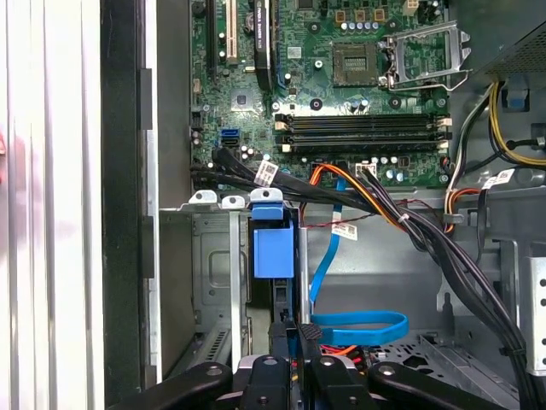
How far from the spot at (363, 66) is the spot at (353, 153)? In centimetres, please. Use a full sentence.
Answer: The distance separating the spot at (353, 153) and the spot at (363, 66) is roughly 8.6 centimetres.
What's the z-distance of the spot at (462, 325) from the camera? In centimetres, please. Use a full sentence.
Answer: The distance from the camera to the spot at (462, 325) comes out to 30.4 centimetres.
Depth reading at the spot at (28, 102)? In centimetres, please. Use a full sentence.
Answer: The distance from the camera to the spot at (28, 102) comes out to 35.4 centimetres.
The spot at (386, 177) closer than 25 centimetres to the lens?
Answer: no
